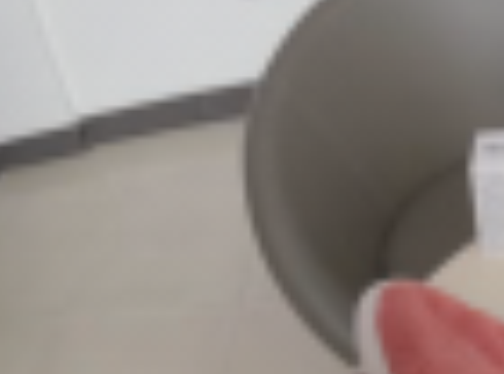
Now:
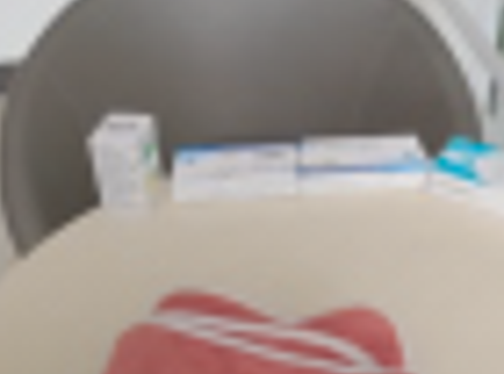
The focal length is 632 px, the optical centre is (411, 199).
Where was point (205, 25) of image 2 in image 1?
[456, 28]
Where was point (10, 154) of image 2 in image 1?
[265, 187]
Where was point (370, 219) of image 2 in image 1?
out of view
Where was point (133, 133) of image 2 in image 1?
out of view
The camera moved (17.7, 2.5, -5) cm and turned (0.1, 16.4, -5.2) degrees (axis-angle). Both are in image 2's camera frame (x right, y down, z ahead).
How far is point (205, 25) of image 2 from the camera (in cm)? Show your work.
In image 1: (456, 28)
Lens distortion: too large to triangulate
Depth ≈ 105.6 cm
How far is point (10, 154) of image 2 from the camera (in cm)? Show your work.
In image 1: (265, 187)
Lens distortion: too large to triangulate
Depth ≈ 83.0 cm
